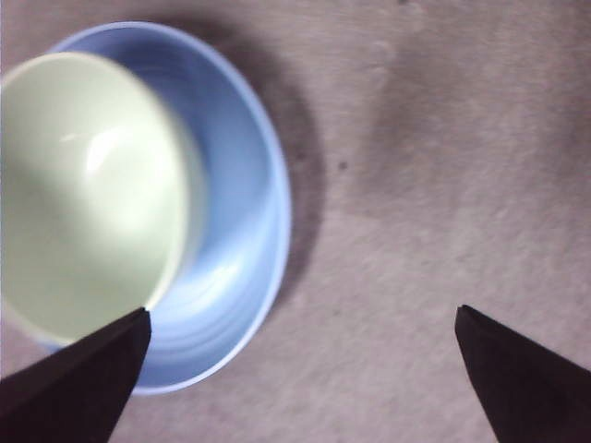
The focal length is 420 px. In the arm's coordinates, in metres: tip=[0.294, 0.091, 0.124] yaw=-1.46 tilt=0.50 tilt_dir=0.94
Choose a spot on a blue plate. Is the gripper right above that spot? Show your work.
Blue plate: pixel (214, 311)
Spot straight below the gripper: (375, 271)
Error right in the image ~ -0.091 m
Error up in the image ~ -0.028 m
Image right, in the arm's axes = (cos(yaw), sin(yaw)) = (cos(-1.46), sin(-1.46)) = (0.111, -0.994)
Image up, in the arm's axes = (-sin(yaw), cos(yaw)) = (0.994, 0.111)
Move = error right * image right + error up * image up = -0.091 * (0.111, -0.994) + (-0.028) * (0.994, 0.111) = (-0.038, 0.087) m
Goal = tip + move = (0.294, 0.091) + (-0.038, 0.087) = (0.256, 0.178) m
Distance to move = sqrt((-0.038)**2 + 0.087**2) = 0.095 m
Lined up (within 0.02 m)? 0.095 >= 0.02, so no
